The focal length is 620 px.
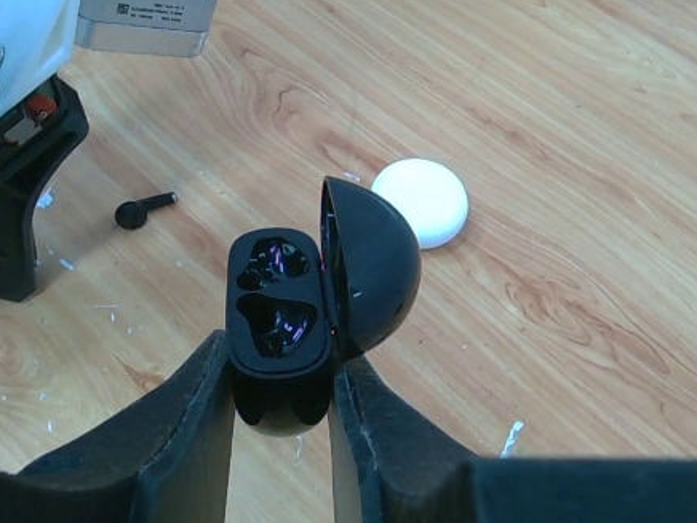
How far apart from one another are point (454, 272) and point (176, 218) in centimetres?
14.2

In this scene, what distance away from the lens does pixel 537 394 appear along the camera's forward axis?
0.285m

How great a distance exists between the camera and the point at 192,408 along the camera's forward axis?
0.096 metres

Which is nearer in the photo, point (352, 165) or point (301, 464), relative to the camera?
point (301, 464)

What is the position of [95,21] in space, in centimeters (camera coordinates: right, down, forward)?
(-7.0, -6.7, 16.9)

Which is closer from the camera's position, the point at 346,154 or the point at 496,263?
the point at 496,263

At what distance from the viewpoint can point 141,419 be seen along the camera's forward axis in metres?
0.091

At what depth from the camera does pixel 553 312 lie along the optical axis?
0.307 metres

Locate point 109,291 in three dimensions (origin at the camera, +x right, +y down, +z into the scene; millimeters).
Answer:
(-113, 14, 287)

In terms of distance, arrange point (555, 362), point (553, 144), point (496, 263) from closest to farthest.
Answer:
point (555, 362), point (496, 263), point (553, 144)

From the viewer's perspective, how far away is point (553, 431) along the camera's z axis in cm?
27.7

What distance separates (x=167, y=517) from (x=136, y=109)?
0.315 meters

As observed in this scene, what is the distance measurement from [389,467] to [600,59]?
1.300 ft

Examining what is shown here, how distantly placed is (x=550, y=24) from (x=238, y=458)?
0.339 m

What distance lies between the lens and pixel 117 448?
7.8 centimetres

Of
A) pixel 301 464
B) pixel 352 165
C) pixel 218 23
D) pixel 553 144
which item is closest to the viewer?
pixel 301 464

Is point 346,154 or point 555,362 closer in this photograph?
point 555,362

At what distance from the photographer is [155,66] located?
0.363m

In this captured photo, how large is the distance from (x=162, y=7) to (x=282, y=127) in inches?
6.93

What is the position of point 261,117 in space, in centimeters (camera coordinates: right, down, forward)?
(-5.0, -8.1, 35.1)

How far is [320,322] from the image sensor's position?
120mm

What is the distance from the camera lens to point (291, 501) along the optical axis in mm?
250

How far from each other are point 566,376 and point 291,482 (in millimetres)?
135
